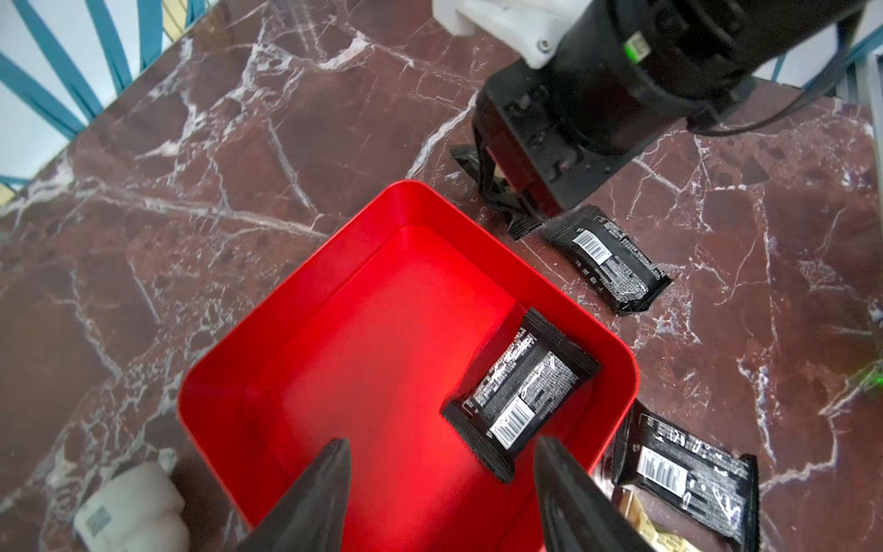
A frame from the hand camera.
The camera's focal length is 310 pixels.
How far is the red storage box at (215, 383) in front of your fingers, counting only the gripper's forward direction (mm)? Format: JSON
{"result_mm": 75}
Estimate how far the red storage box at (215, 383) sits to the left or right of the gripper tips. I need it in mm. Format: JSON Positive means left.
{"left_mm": 134}
